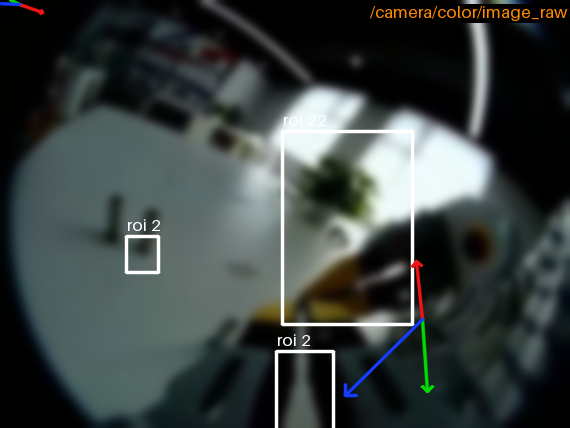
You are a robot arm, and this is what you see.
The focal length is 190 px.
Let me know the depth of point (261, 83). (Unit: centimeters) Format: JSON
{"estimate_cm": 439}
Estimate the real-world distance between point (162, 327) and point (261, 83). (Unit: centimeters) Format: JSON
{"estimate_cm": 591}
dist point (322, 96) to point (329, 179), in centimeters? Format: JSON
{"estimate_cm": 361}
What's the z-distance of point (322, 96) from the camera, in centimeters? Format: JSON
{"estimate_cm": 349}
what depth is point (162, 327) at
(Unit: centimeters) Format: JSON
{"estimate_cm": 14}
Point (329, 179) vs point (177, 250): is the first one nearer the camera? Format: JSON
{"estimate": false}
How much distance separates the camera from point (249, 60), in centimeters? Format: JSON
{"estimate_cm": 369}
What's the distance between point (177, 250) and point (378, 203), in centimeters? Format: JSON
{"estimate_cm": 256}
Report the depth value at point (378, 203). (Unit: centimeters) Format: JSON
{"estimate_cm": 244}
